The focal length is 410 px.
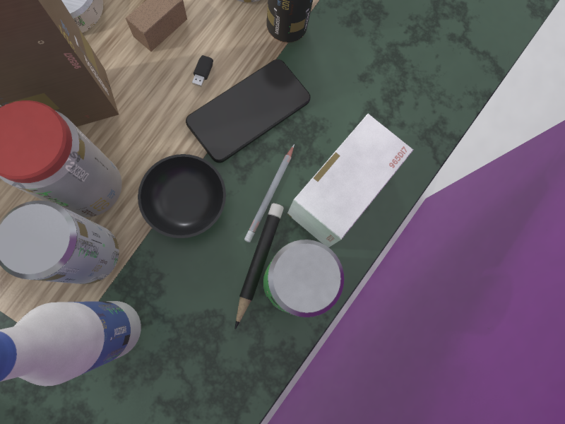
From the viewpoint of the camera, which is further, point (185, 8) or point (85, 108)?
point (185, 8)

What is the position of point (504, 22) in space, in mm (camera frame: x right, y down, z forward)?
(307, -262, 562)

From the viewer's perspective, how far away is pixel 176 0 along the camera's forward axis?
1.590 ft

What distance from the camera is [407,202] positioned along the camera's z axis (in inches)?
19.52

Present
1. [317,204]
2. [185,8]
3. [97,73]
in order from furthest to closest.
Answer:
[185,8] → [97,73] → [317,204]

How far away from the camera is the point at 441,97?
0.53 meters

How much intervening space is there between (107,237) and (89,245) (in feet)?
0.18

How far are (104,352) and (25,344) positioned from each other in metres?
0.10

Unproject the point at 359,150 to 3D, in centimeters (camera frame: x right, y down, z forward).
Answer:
(8.1, -6.5, 42.7)

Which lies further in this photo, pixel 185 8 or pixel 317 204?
pixel 185 8

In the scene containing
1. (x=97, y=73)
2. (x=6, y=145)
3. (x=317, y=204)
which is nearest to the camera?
(x=6, y=145)

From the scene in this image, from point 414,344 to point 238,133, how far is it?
1.528 ft

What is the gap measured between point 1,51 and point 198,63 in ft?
0.71

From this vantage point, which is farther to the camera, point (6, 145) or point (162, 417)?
point (162, 417)

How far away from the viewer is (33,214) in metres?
0.34

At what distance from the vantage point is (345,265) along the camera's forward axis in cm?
47.3

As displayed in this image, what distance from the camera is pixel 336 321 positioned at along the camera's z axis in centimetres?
127.7

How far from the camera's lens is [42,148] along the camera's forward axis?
1.064ft

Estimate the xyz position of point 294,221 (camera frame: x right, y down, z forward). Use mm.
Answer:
(14, 11, 479)

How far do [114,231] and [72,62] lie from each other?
0.592ft

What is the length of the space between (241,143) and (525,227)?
0.46 m

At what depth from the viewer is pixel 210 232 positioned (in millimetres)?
469

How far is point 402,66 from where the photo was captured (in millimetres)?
534
